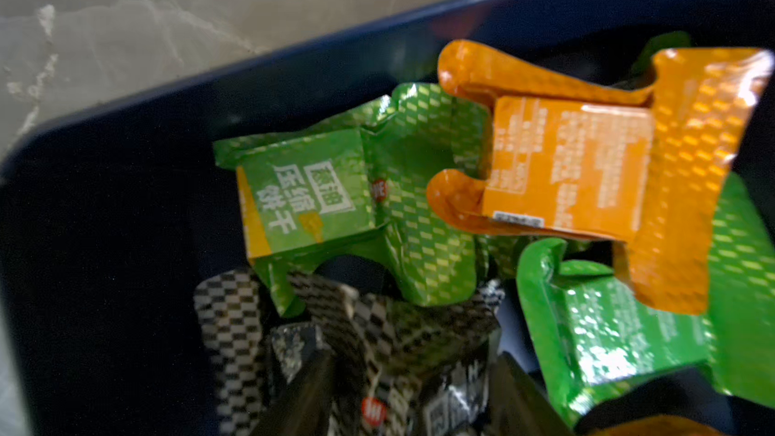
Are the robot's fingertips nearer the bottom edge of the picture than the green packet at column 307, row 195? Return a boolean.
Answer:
True.
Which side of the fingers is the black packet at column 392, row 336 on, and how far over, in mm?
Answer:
Looks like 4 millimetres left.
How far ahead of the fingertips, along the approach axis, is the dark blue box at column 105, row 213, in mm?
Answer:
About 13 millimetres, forward only.
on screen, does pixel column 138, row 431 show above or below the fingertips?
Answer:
Pixel column 138, row 431 appears below the fingertips in the photo.
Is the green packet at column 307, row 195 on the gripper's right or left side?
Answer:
It's left for the green packet at column 307, row 195.
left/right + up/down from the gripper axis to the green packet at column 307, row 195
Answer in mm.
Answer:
In gripper coordinates, pointing the fingers straight at the green packet at column 307, row 195 calls for a shift of 30 millimetres left and 45 millimetres up.
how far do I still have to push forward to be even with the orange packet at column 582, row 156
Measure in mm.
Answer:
Around 14 millimetres forward.
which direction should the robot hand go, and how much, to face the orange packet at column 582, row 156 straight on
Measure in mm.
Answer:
About 47 millimetres right and 60 millimetres up.
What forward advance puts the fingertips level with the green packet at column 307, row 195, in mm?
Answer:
The green packet at column 307, row 195 is 22 millimetres ahead.
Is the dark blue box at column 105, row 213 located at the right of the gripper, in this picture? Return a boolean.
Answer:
False
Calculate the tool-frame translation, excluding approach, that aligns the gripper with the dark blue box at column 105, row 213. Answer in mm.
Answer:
Move the gripper 84 millimetres left and 45 millimetres up.
